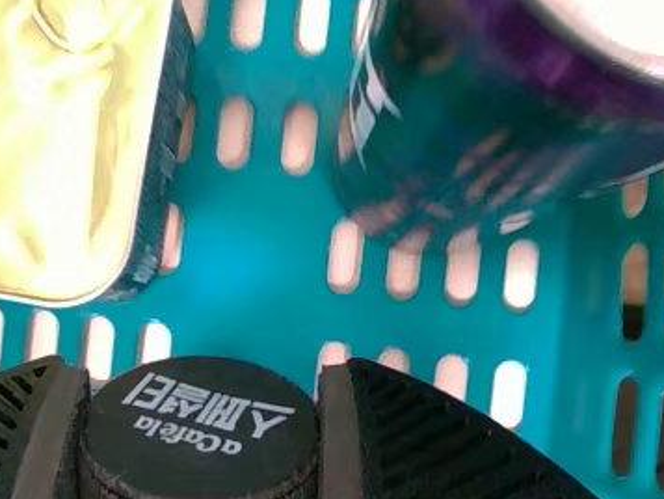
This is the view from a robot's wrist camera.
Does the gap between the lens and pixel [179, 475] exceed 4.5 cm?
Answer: Yes
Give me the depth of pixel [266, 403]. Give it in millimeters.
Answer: About 118 mm from the camera.
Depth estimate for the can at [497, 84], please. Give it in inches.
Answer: About 4 in from the camera.
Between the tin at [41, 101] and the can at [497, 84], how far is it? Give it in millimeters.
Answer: Close to 127 mm.
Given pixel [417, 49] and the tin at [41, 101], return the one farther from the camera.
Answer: The tin at [41, 101], by depth.
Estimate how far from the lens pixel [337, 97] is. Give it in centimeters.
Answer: 23 cm.
